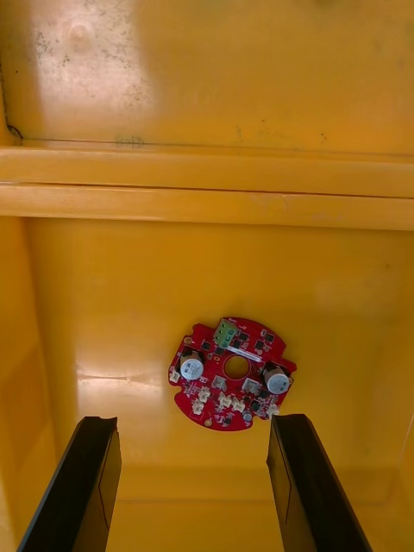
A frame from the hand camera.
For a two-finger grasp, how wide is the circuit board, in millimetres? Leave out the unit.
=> 89
